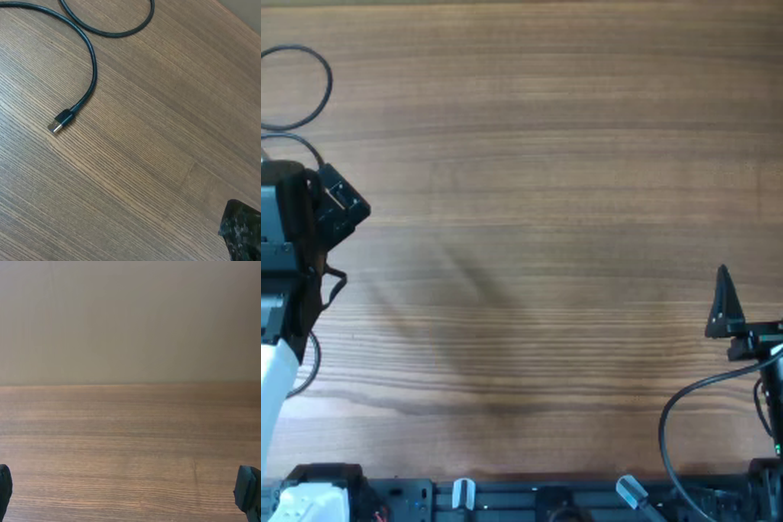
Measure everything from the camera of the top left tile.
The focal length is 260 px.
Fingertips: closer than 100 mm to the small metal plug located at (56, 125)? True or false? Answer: false
